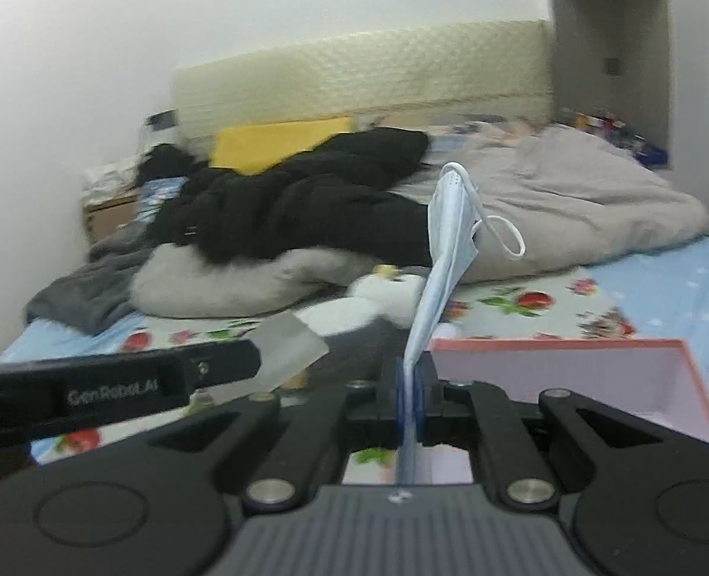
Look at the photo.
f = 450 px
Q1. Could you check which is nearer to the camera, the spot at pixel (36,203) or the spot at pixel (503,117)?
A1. spot at pixel (36,203)

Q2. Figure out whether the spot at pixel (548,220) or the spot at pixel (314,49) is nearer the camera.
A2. spot at pixel (548,220)

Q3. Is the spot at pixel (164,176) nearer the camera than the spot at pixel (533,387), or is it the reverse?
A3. spot at pixel (533,387)

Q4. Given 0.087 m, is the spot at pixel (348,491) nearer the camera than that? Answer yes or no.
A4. yes

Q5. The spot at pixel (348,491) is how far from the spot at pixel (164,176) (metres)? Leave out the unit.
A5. 2.10

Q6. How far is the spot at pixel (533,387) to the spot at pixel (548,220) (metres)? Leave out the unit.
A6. 0.46

